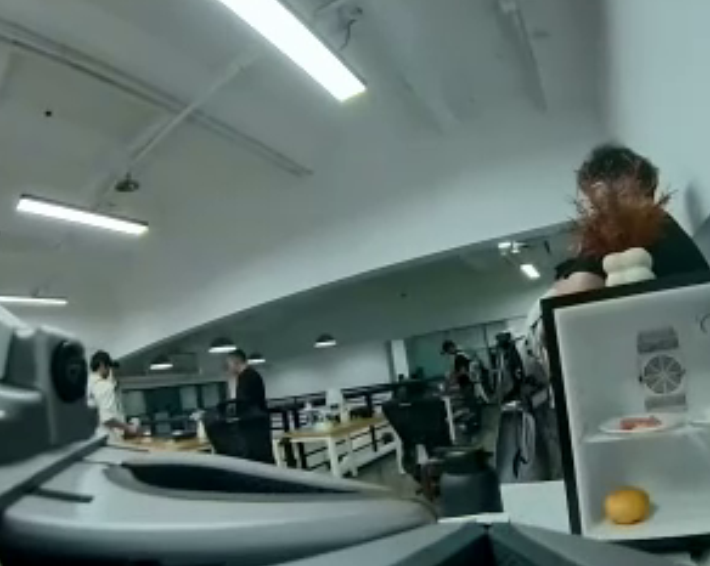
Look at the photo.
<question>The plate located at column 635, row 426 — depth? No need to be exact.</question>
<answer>49 cm or so.</answer>
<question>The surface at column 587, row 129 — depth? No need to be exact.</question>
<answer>254 cm or so.</answer>
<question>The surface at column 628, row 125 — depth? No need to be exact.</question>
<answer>158 cm or so.</answer>
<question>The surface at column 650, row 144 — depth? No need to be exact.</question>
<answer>126 cm or so.</answer>
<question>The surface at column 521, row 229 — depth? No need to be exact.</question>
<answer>275 cm or so.</answer>
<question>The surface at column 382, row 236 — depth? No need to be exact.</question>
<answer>352 cm or so.</answer>
